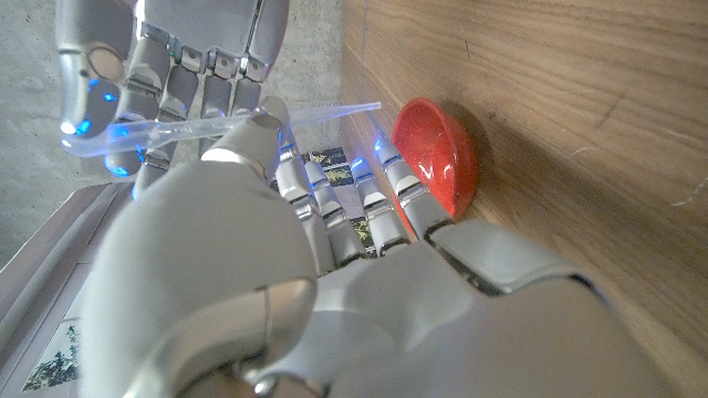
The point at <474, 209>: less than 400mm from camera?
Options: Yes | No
Yes
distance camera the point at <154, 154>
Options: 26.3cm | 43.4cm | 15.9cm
15.9cm
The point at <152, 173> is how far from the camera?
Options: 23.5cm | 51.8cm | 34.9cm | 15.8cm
15.8cm
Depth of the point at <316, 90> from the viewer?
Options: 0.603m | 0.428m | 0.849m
0.849m
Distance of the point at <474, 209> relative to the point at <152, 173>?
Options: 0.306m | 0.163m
0.306m
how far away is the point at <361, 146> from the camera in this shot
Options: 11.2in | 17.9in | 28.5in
28.5in
